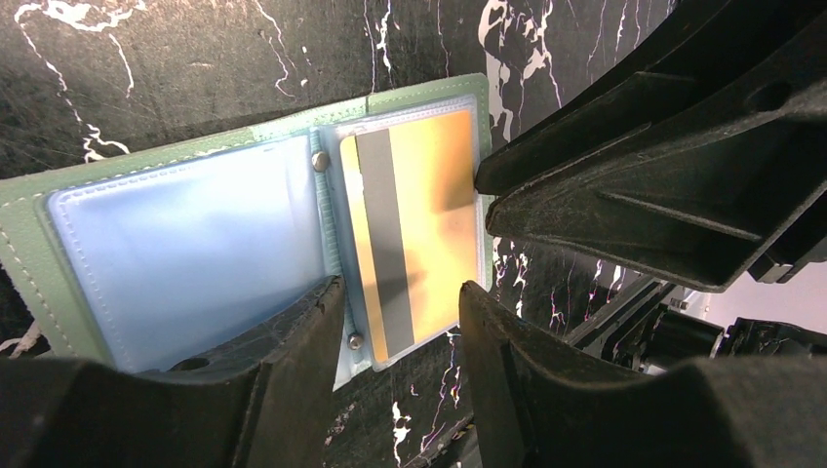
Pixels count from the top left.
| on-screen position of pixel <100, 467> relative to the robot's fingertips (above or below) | Below. |
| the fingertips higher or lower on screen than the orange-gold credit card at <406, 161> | Lower. |
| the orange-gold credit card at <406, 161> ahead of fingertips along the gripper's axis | 2.8 cm. |
